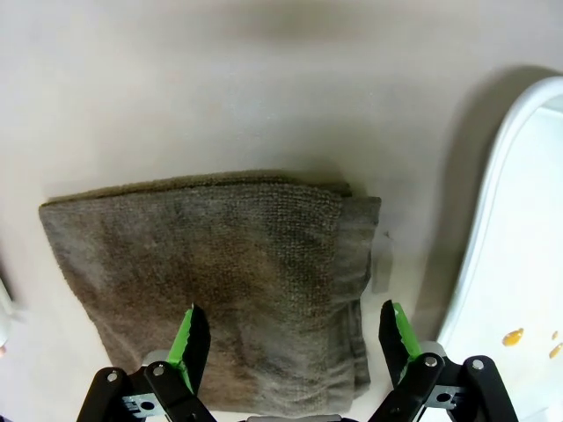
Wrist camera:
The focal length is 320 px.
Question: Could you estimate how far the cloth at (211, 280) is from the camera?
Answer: about 143 mm

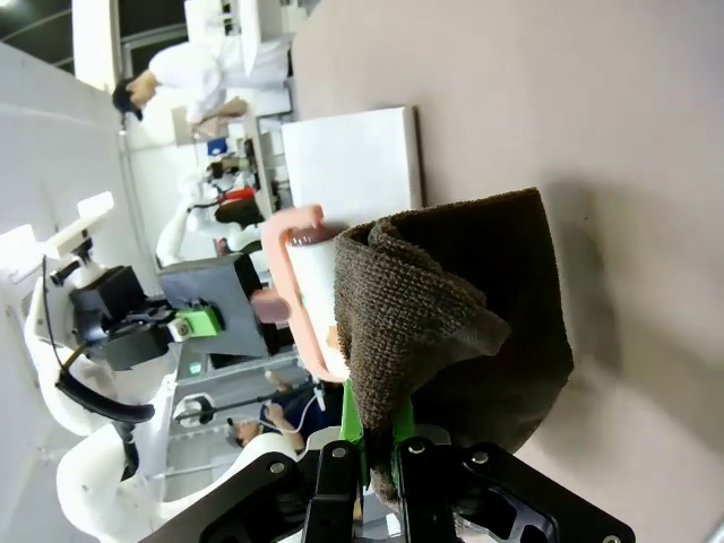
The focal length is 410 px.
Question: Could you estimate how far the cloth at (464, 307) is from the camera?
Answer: about 113 mm

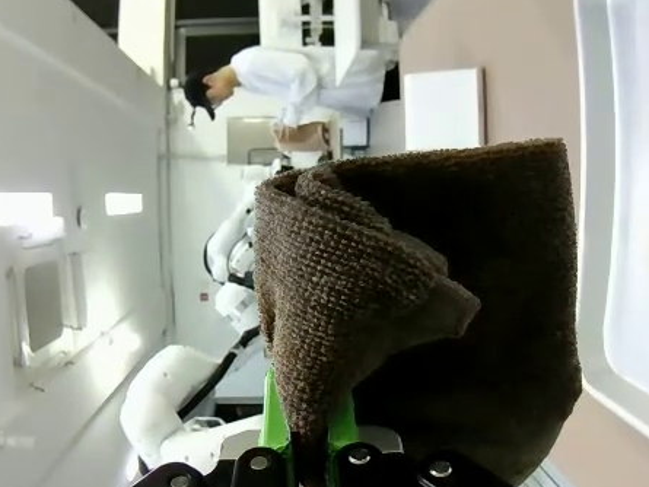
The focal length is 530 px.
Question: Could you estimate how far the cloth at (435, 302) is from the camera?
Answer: about 115 mm

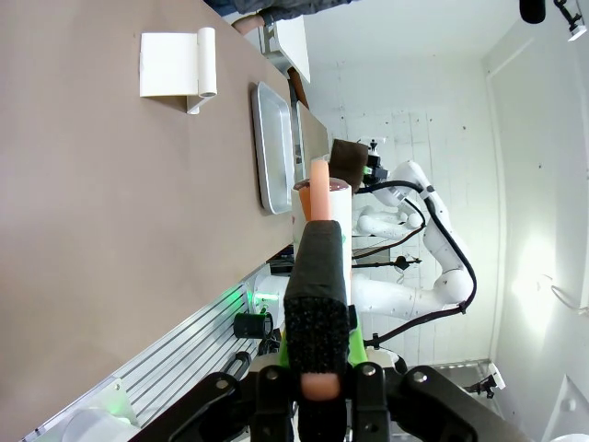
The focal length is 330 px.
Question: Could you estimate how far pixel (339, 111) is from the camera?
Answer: about 3743 mm

